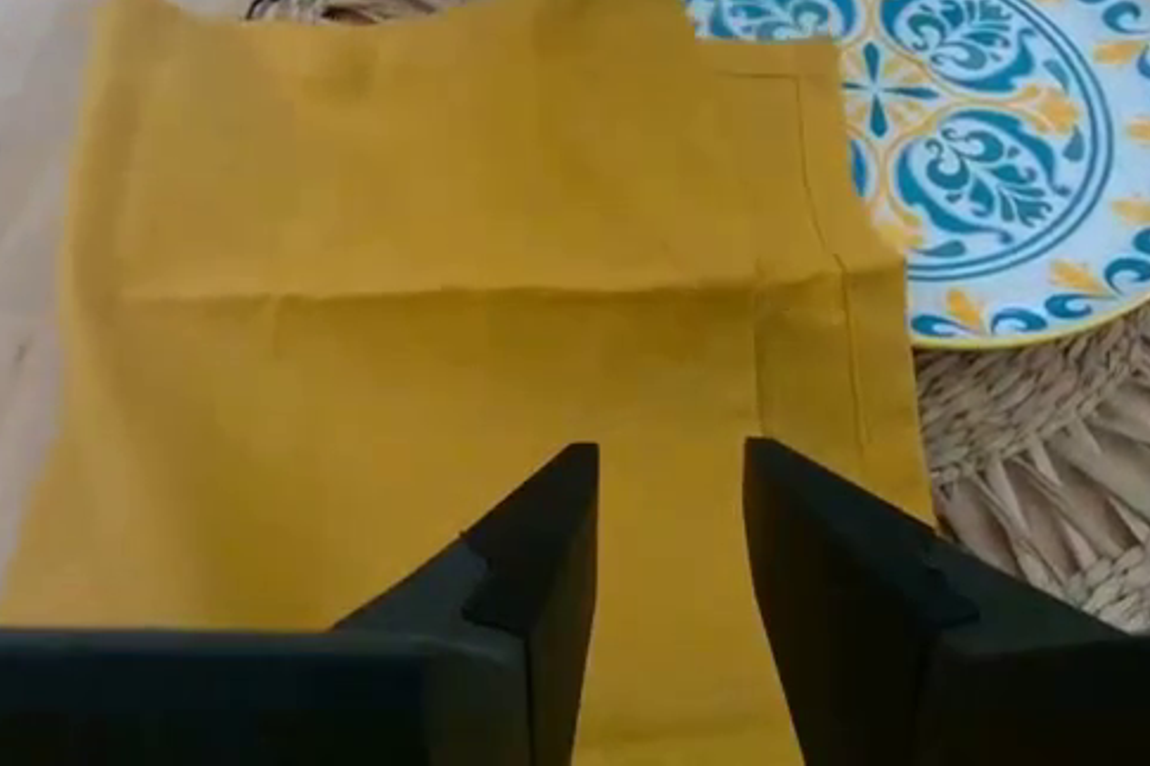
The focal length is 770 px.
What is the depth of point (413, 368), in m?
0.200
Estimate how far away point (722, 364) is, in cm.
20.0
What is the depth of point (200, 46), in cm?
24.8
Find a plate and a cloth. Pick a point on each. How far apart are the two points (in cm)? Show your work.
Plate: pixel (1039, 133), depth ≈ 24.2 cm
Cloth: pixel (470, 235), depth ≈ 21.4 cm
Difference across the image ≈ 17.9 cm
Depth difference = 24.2 - 21.4 = 2.8 cm
Total distance = sqrt(difference across the image^2 + depth difference^2) = sqrt(17.9^2 + 2.8^2) = 18.1 cm
